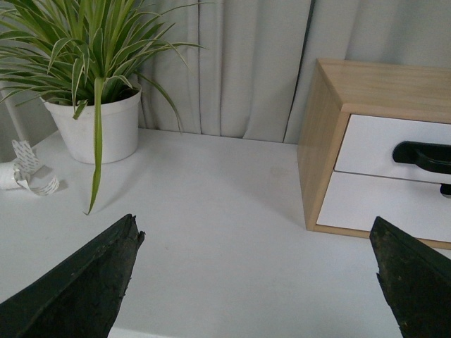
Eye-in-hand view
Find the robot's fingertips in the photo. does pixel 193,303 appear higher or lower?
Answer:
lower
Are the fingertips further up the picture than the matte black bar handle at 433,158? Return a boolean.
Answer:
false
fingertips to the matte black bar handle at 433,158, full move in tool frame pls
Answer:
239 millimeters to the right; 81 millimeters down; 218 millimeters forward
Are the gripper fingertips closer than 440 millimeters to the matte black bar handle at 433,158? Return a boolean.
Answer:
true
